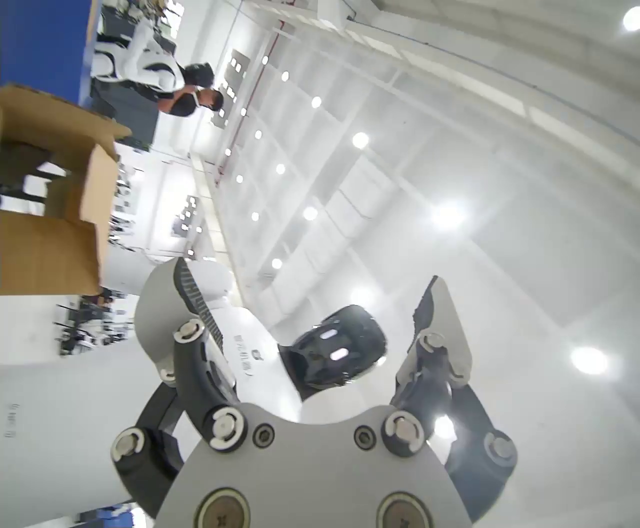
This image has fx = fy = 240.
Question: Tell me the distance from the viewpoint to the spot at 551,483.
Answer: 226 centimetres, roughly.

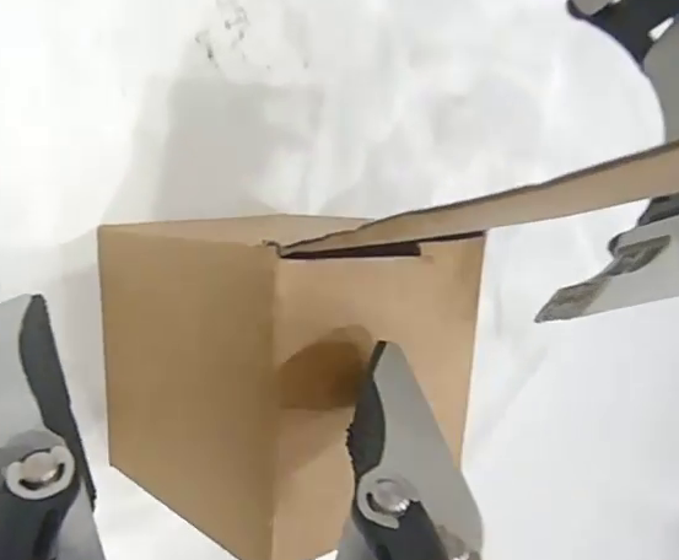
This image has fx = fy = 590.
Question: Tell me the distance from the viewpoint to the carton at pixel 188,334.
Answer: 15 centimetres, roughly.

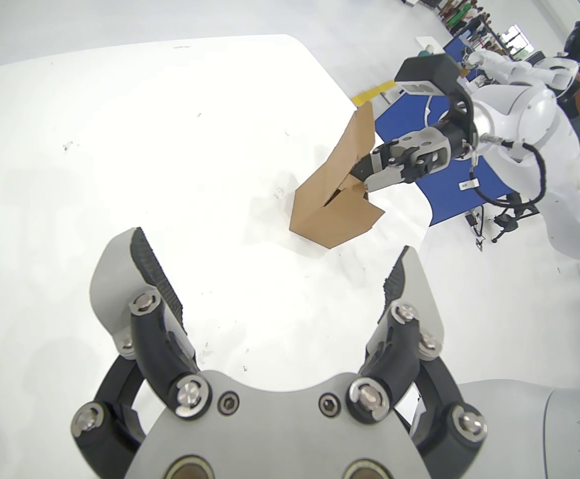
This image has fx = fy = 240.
Question: Tell me the distance from the viewpoint to the carton at pixel 338,202.
Answer: 30 centimetres, roughly.

